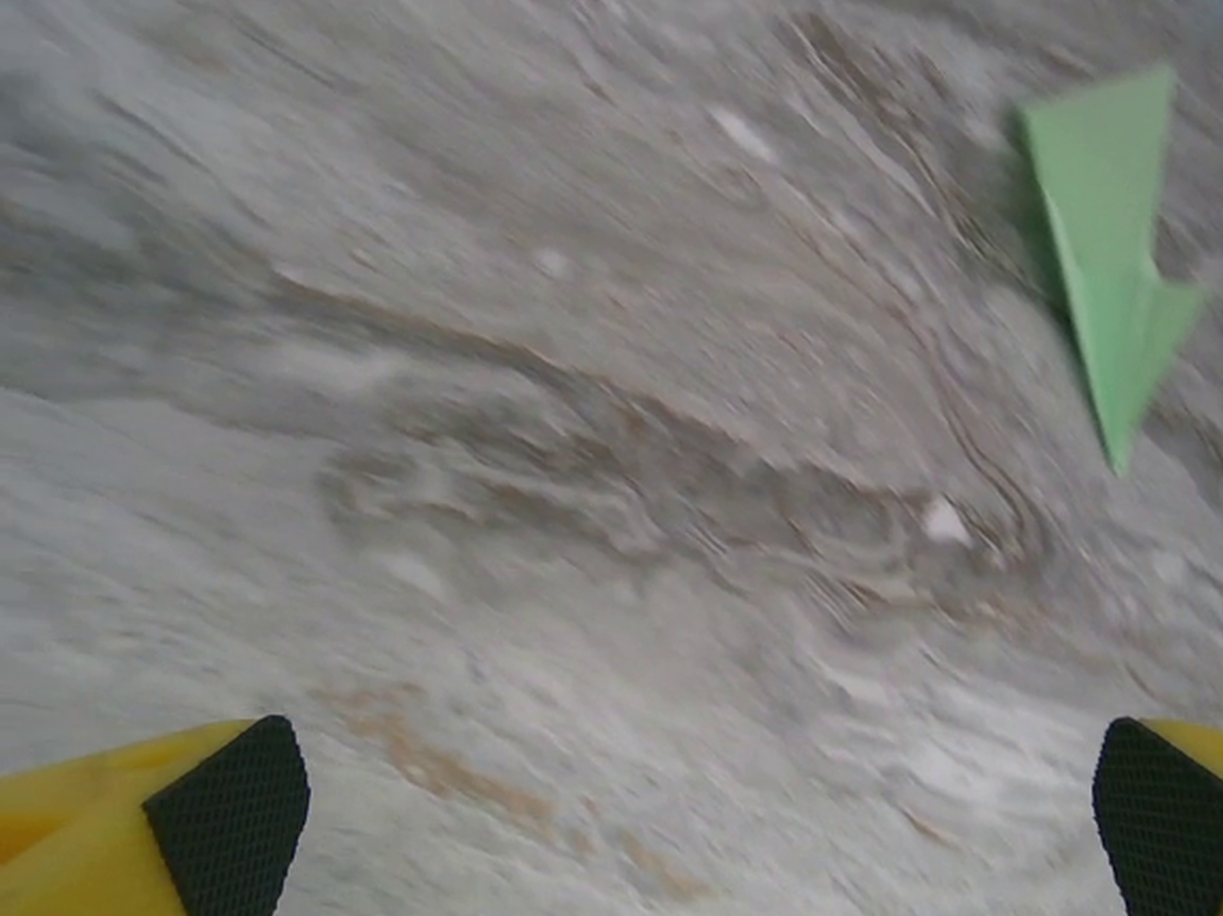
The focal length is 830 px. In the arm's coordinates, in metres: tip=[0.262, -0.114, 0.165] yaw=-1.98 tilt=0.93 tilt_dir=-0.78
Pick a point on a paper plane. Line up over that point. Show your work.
Paper plane: at (1109, 240)
Going straight down, the gripper lands at: (445, 784)
Gap right in the picture ≈ 0.272 m
Gap up in the picture ≈ 0.241 m
Picture right, in the arm's axes = (cos(yaw), sin(yaw)) = (cos(-1.98), sin(-1.98)) = (-0.398, -0.917)
Picture up, in the arm's axes = (-sin(yaw), cos(yaw)) = (0.917, -0.398)
Move = gap right × picture right + gap up × picture up = 0.272 × (-0.398, -0.917) + 0.241 × (0.917, -0.398) = (0.113, -0.345) m
Target = tip + move = (0.262, -0.114) + (0.113, -0.345) = (0.375, -0.459) m
Distance to move = √(0.113² + (-0.345)²) = 0.363 m
Lined up already (within 0.02 m)? 0.363 ≥ 0.02, so no
